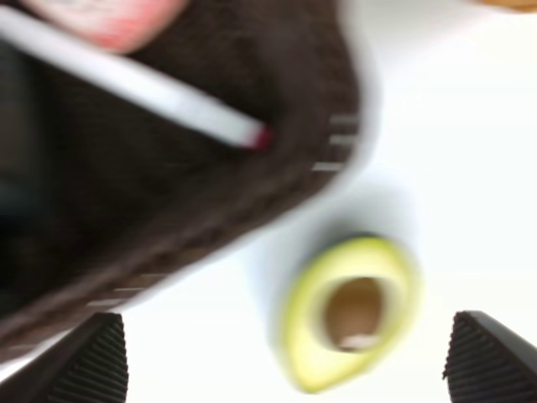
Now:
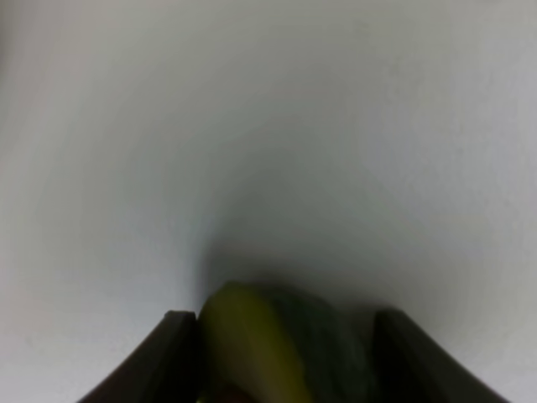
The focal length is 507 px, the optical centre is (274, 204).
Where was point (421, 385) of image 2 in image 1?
on the gripper
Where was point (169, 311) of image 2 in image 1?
on the gripper
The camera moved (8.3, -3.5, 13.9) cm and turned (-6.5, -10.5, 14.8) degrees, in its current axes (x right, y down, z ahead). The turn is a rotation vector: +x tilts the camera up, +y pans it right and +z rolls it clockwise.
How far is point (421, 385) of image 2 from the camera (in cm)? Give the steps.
Same point in image 1: it moves with the camera, so can't triangulate
Depth by eye ≈ 8.9 cm
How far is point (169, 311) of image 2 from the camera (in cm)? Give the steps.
Same point in image 1: it moves with the camera, so can't triangulate
Depth by eye ≈ 12.0 cm
